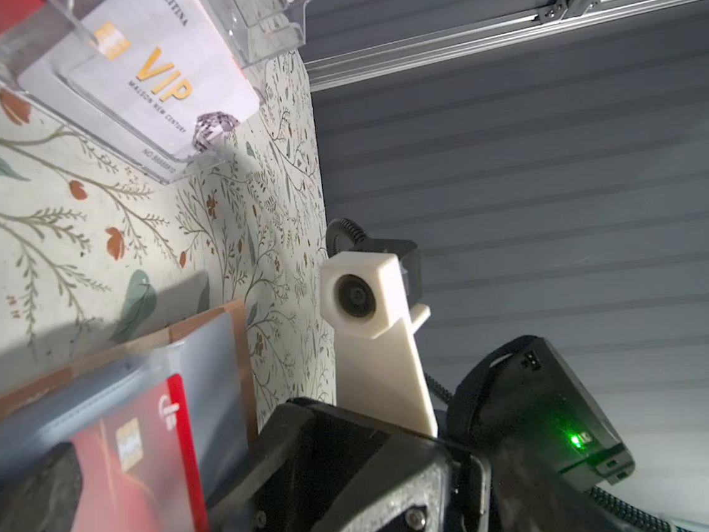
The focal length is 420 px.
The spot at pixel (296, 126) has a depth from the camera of 21.6 inches.
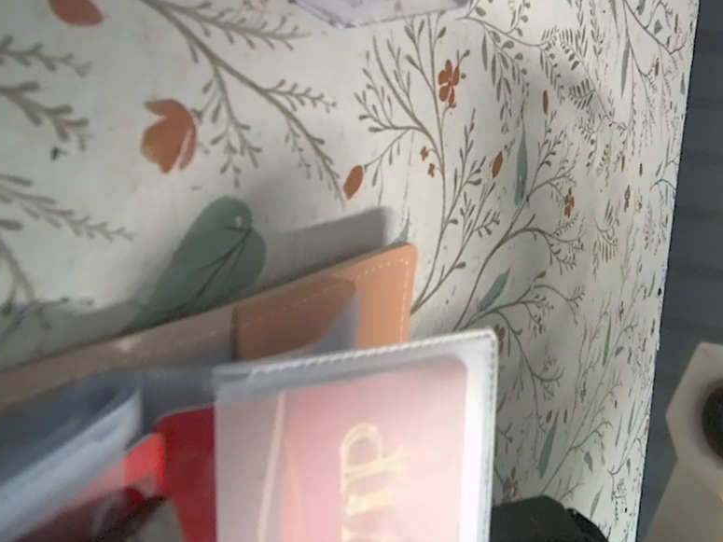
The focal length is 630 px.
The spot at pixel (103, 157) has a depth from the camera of 4.2 inches.
